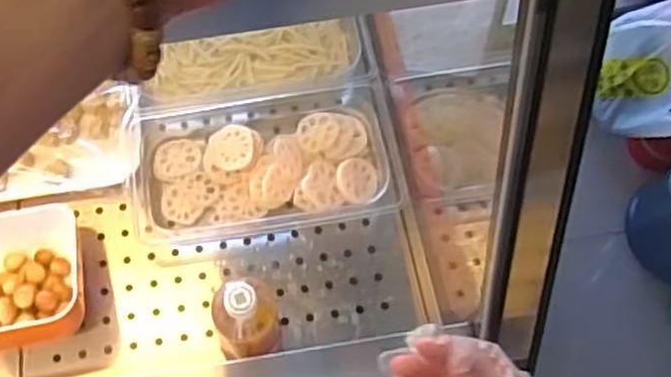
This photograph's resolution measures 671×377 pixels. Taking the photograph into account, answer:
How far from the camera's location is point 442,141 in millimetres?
911

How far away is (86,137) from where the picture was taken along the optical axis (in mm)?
892

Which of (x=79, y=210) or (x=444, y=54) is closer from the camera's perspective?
(x=79, y=210)

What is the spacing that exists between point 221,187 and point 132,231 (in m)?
0.128

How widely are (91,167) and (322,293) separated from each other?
13.15 inches

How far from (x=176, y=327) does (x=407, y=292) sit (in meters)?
0.285

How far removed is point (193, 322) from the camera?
2.739 feet

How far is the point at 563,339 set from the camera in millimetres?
1785

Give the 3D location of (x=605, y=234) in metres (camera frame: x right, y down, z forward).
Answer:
(0.629, 0.105, 1.740)

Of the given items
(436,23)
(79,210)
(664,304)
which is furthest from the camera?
(664,304)

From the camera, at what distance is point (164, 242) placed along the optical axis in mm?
862

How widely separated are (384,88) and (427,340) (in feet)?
1.601

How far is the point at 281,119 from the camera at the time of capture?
0.943m

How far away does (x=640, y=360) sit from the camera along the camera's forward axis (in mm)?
1700

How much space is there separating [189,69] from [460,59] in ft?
1.233

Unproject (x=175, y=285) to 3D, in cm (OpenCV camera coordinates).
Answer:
(-20.1, 11.8, 84.6)

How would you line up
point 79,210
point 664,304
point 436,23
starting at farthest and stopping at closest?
1. point 664,304
2. point 436,23
3. point 79,210

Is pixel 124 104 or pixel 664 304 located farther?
pixel 664 304

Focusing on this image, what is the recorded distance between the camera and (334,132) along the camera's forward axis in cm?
90.5

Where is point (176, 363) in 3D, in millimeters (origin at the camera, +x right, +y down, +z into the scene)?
(-194, 208, 825)

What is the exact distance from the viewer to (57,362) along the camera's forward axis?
80.3 centimetres

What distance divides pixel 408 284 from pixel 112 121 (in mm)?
438

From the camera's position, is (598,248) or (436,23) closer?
(436,23)
